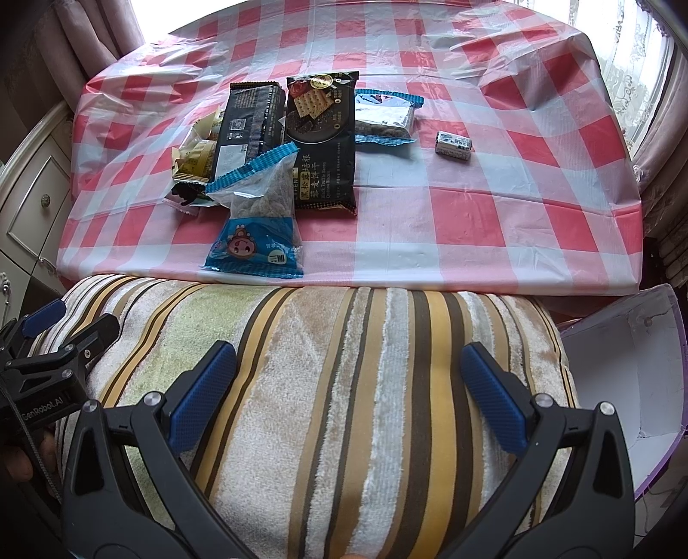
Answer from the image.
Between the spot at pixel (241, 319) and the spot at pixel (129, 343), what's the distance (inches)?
approx. 3.0 inches
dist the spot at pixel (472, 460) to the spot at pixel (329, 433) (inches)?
approx. 2.1 inches
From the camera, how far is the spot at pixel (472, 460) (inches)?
approx. 2.7 inches
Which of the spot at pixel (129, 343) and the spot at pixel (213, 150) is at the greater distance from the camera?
the spot at pixel (213, 150)
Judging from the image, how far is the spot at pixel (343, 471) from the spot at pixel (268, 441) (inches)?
approx. 1.1 inches
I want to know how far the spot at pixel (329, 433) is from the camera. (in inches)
approx. 3.1 inches
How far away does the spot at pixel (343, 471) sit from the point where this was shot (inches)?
approx. 2.7 inches
